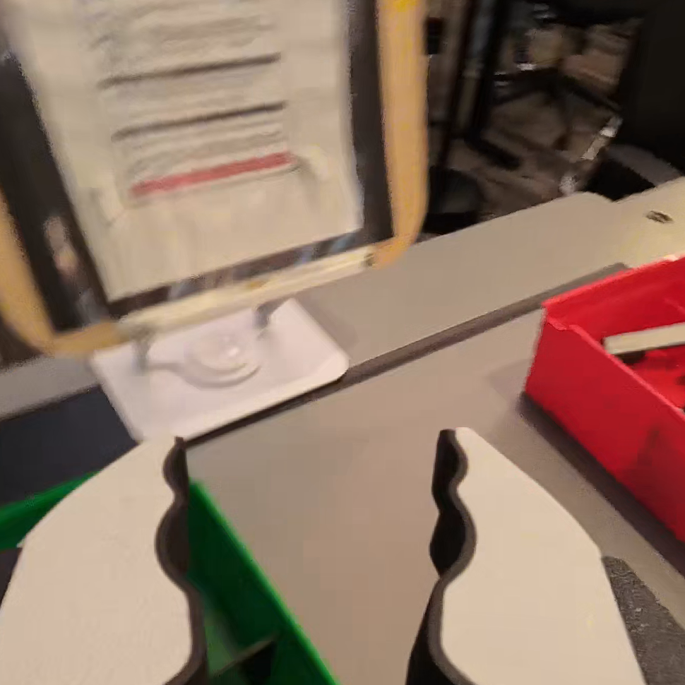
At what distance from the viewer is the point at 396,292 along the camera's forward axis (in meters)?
0.71

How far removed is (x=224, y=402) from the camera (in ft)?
1.76

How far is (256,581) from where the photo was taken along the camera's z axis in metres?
0.30

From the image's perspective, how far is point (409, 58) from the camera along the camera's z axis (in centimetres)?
49.1

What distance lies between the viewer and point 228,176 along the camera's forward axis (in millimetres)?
426

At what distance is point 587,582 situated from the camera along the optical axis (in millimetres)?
80

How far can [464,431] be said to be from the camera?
0.405 feet
